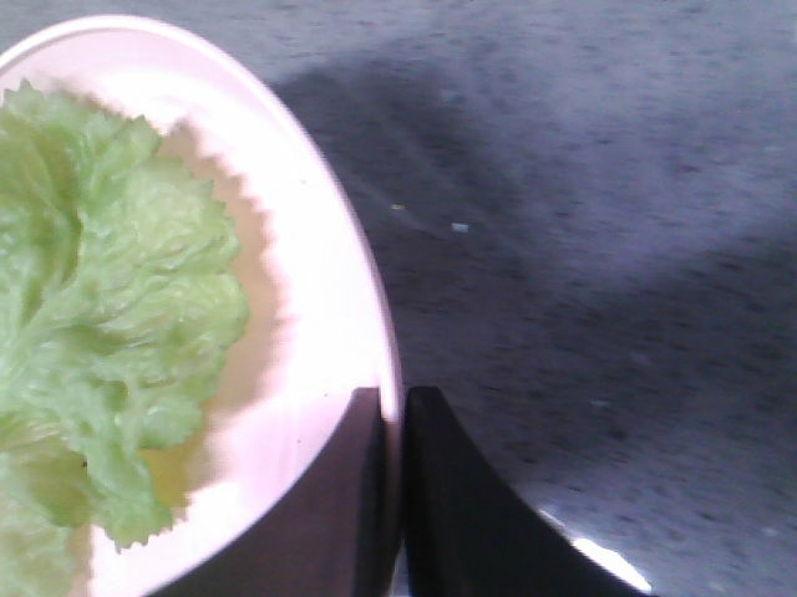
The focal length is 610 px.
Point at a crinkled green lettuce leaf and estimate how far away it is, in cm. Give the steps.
Pixel: (122, 301)
Edge pixels: (123, 118), (123, 546)
Apparent span = 546 - 118 = 428 px
Real span ≈ 10.5 cm
Distance from the camera = focal length * real span / apparent span = 610 * 10.5 / 428 = 15.0 cm
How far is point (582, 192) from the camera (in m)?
0.201
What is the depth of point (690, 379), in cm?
18.2
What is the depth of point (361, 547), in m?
0.067
